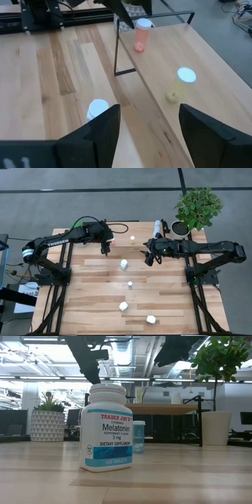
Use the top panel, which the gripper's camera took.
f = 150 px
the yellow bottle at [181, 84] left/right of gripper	right
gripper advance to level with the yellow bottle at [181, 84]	4 in
